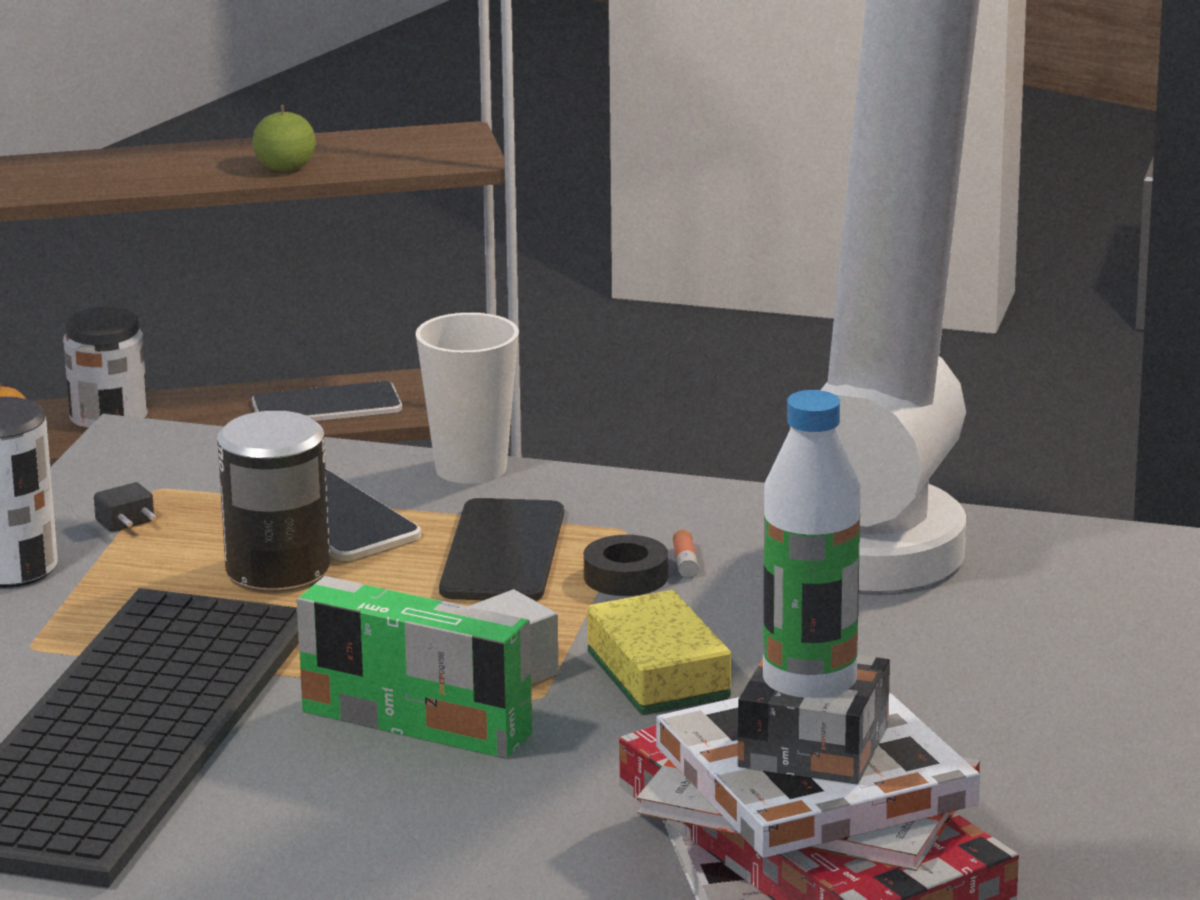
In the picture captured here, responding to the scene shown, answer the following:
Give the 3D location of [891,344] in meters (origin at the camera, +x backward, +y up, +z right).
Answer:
(-2.473, 0.072, 0.199)

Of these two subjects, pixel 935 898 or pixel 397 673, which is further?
pixel 397 673

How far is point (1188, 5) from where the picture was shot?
342.0cm

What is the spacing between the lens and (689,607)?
2.44m

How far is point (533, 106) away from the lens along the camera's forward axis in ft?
19.44

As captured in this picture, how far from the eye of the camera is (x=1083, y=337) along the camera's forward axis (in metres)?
5.01

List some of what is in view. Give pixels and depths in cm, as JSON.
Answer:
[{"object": "plug", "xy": [124, 506], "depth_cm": 262.7}, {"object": "keyboard", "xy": [131, 729], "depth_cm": 232.8}]

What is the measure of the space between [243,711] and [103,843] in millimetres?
201

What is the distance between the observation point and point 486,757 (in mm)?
2323

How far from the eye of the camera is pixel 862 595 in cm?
252.6

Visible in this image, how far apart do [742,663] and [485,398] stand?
0.34 m

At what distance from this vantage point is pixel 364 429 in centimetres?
399.8

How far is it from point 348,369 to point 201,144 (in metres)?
0.98

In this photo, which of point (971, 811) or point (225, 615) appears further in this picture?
point (225, 615)

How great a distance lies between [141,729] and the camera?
2.33 meters

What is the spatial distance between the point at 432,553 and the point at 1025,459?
2.16 m

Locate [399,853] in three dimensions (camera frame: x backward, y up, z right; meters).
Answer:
(-2.215, -0.247, -0.123)

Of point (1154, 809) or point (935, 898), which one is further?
point (1154, 809)
